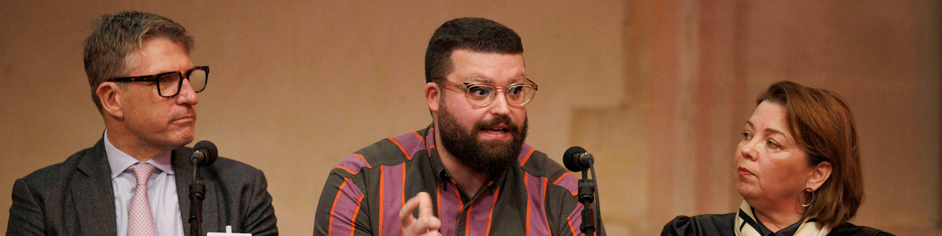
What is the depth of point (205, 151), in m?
4.148
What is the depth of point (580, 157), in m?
4.078
